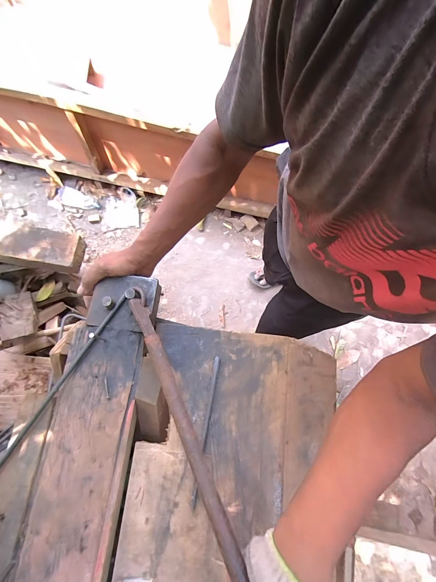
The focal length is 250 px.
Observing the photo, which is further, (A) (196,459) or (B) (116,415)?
(B) (116,415)

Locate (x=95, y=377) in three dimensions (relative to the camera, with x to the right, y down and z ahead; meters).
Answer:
(-0.186, 0.132, 0.380)

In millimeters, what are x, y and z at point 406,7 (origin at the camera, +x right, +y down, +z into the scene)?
(107, -161, 142)

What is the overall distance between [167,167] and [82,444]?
47.56 inches

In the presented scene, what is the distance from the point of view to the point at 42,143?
4.102ft

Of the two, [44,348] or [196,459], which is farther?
[44,348]

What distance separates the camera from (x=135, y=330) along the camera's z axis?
400mm

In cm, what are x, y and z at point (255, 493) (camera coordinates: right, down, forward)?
(5.8, 31.5, 38.9)

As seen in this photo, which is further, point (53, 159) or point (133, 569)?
point (53, 159)

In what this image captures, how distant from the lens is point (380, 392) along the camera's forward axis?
11.86 inches

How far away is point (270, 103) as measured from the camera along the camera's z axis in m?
0.26

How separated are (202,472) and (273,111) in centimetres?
42.5

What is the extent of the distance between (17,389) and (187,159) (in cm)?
78.5

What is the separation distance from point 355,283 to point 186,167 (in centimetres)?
30.3

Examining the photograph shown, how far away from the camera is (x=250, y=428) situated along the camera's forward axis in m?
0.41

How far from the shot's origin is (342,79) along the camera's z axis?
18.3cm

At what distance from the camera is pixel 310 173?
0.25 meters

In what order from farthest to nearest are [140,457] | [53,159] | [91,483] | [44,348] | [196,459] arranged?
[53,159] > [44,348] > [140,457] > [91,483] > [196,459]

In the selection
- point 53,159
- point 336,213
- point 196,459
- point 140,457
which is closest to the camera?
point 336,213

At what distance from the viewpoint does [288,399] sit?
423mm

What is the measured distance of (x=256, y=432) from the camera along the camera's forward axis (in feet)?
1.33

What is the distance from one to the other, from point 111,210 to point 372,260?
1.41 metres

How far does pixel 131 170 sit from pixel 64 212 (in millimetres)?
437
